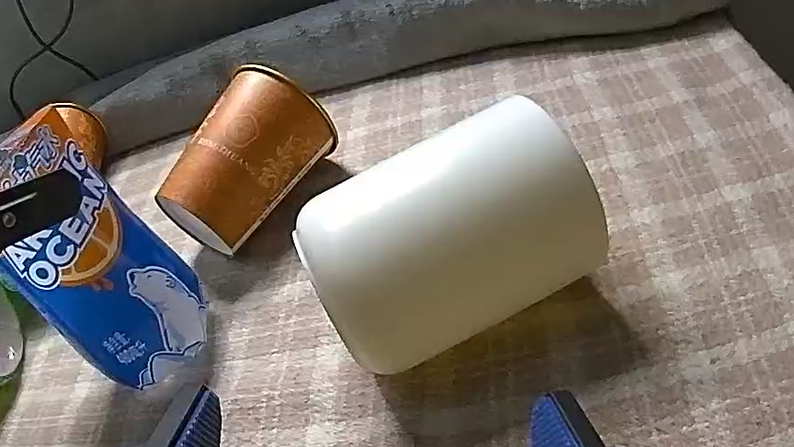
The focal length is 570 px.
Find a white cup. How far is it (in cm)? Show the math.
Location: (471, 224)
Endpoints: (321, 303), (586, 166)
Span in the image = sqrt((586 - 321)^2 + (303 - 166)^2) = 298 px
Physical span ≈ 9.5 cm
Depth = focal length * physical span / span in the image = 570 * 9.5 / 298 = 18.2 cm
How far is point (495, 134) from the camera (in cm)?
18.1
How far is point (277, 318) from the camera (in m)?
0.256
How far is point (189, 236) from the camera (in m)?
0.320
